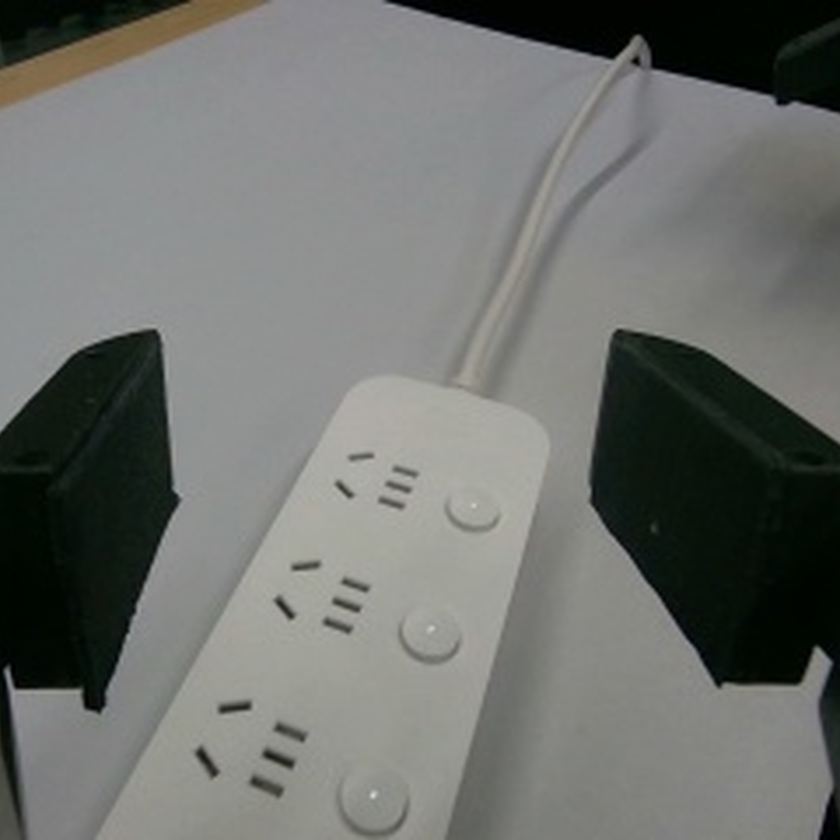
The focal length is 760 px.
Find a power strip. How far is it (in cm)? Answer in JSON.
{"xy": [309, 743], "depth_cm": 17.3}
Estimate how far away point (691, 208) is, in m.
0.397
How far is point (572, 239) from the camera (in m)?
0.376
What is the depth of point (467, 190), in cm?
40.8
